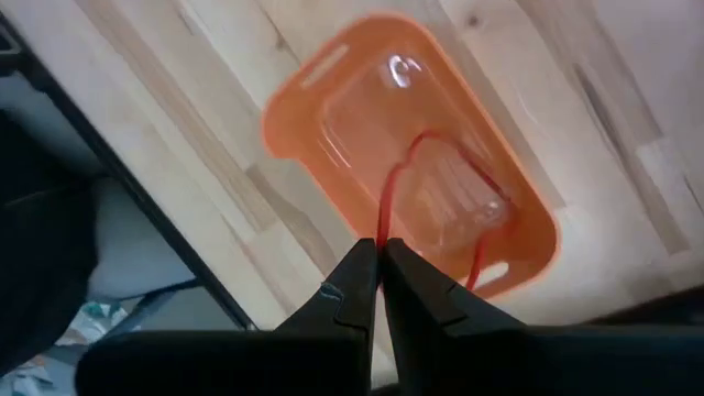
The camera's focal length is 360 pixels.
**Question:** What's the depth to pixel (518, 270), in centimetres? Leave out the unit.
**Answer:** 19.5

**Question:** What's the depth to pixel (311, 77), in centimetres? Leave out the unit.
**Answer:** 19.0

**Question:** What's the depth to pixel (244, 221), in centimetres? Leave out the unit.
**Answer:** 30.1

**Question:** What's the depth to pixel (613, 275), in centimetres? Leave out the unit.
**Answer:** 22.6

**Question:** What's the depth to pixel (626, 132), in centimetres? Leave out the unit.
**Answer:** 19.6

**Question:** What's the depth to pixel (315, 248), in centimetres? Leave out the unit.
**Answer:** 28.9

